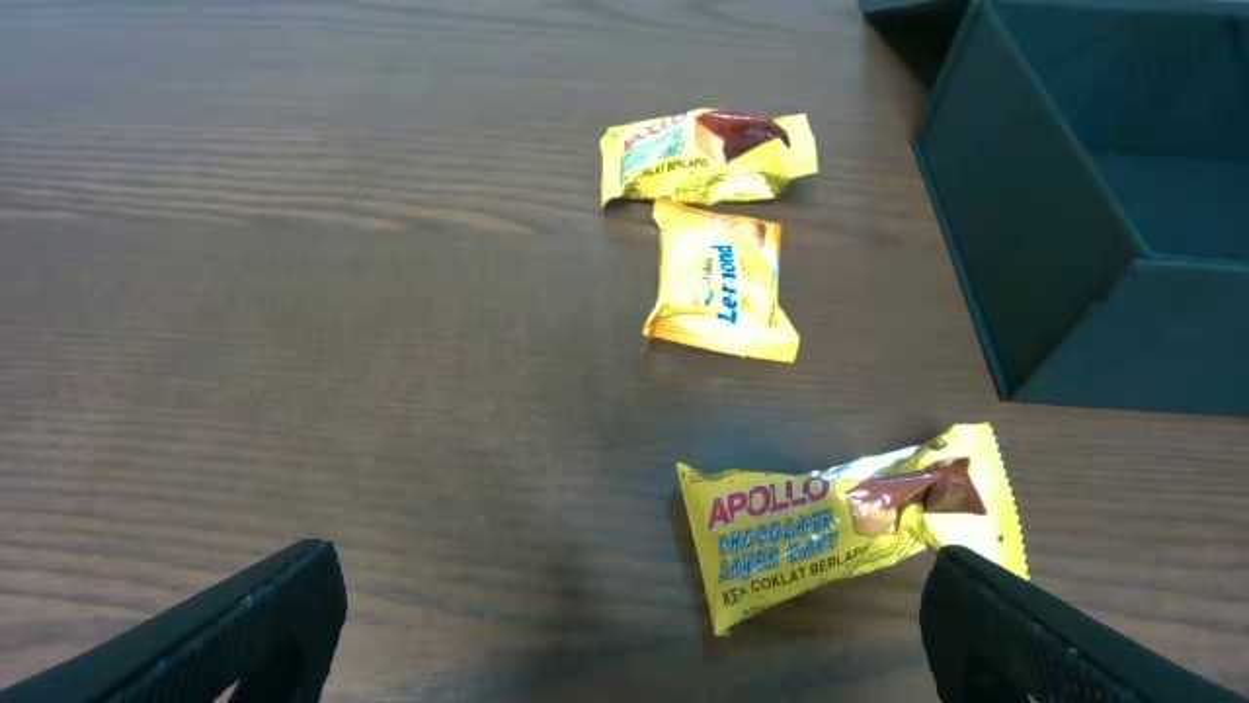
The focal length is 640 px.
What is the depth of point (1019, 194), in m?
0.249
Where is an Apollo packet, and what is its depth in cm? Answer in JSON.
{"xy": [717, 313], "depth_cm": 25.5}
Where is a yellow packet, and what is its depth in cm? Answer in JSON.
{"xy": [805, 530], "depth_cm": 18.5}
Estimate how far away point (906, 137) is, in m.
0.361
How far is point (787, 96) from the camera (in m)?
0.385
